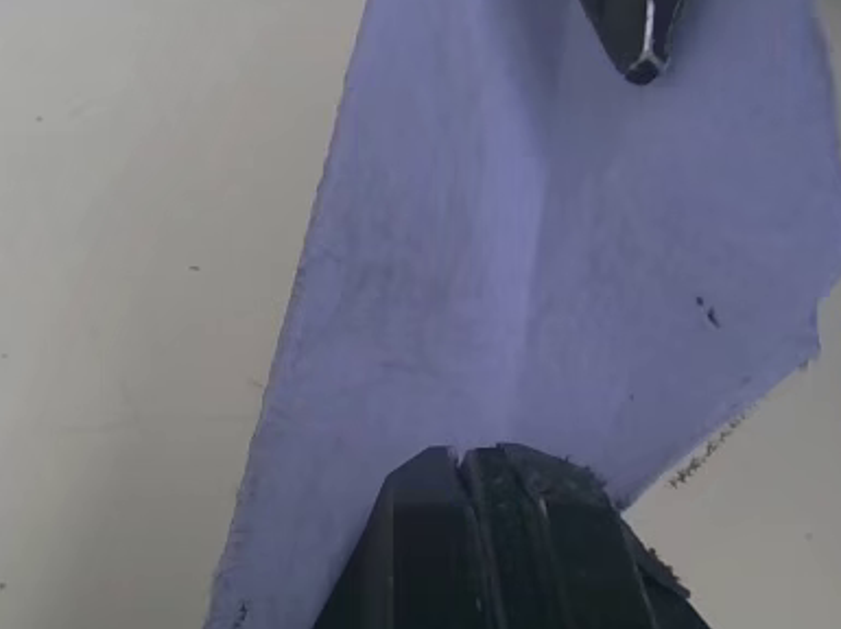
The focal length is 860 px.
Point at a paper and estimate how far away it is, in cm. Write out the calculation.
Pixel: (569, 260)
Endpoints: (289, 309), (720, 424)
Size in the image = √((720 − 289)² + (424 − 309)²) = 446 px
True size ≈ 5.5 cm
Distance = focal length × true size / size in the image = 860 × 5.5 / 446 = 10.6 cm
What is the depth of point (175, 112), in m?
0.134
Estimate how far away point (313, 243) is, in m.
0.116
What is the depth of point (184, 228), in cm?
12.2
